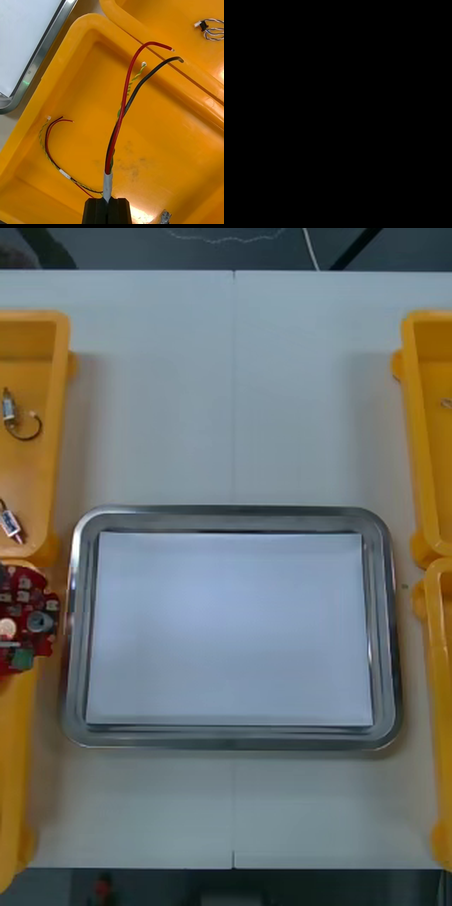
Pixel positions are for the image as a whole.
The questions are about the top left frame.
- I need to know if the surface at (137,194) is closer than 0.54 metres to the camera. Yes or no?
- yes
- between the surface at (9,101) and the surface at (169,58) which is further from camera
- Looks like the surface at (9,101).
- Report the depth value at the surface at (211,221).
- Its depth is about 0.289 metres.
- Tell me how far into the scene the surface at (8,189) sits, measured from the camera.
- It's roughly 0.289 metres from the lens.
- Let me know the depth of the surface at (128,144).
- Close to 0.292 metres.
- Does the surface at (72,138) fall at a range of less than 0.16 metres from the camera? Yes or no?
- no
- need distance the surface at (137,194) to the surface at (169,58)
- Roughly 0.234 metres in a straight line.
